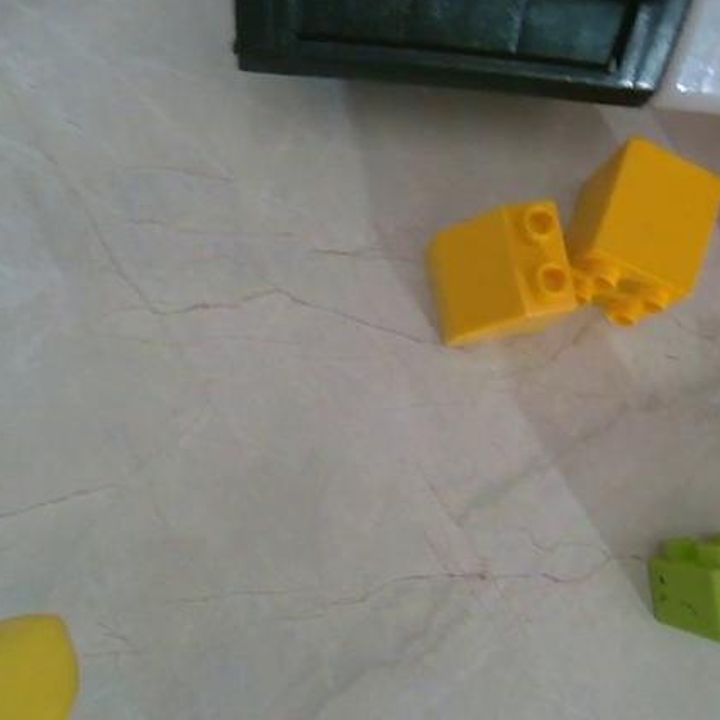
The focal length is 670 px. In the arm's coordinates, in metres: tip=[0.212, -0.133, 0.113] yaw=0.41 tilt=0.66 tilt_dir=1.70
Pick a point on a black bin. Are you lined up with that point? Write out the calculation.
Black bin: at (444, 29)
Going straight down, the gripper lands at: (331, 583)
Offset right in the picture ≈ 0.024 m
Offset up in the picture ≈ 0.146 m
Picture right, in the arm's axes = (cos(yaw), sin(yaw)) = (cos(0.41), sin(0.41)) = (0.917, 0.399)
Picture up, in the arm's axes = (-sin(yaw), cos(yaw)) = (-0.399, 0.917)
Move = offset right · picture right + offset up · picture up = 0.024 · (0.917, 0.399) + 0.146 · (-0.399, 0.917) = (-0.036, 0.143) m
Goal = tip + move = (0.212, -0.133) + (-0.036, 0.143) = (0.176, 0.010) m
Length of the move = √((-0.036)² + 0.143²) = 0.147 m
Lined up (within 0.02 m)? 0.147 ≥ 0.02, so no
